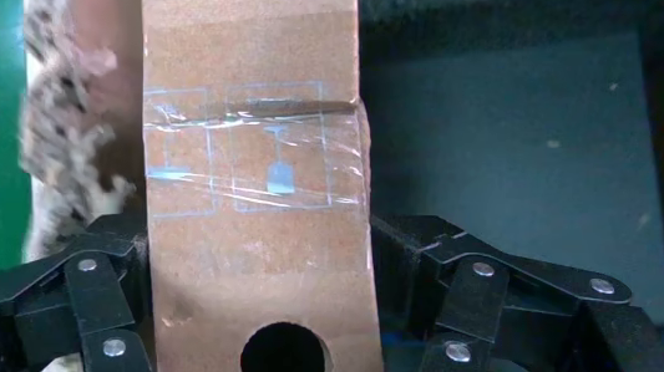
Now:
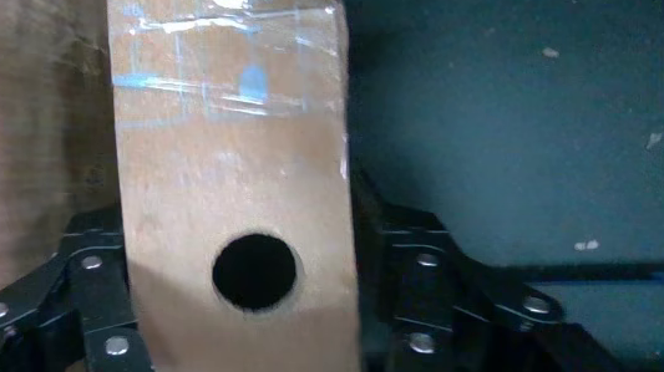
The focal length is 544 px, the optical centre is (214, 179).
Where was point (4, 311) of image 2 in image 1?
on the gripper
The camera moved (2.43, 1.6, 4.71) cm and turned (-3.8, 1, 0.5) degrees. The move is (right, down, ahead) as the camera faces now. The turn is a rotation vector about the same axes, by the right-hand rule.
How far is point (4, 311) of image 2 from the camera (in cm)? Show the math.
In image 1: it moves with the camera, so can't triangulate
Depth by eye ≈ 10.7 cm
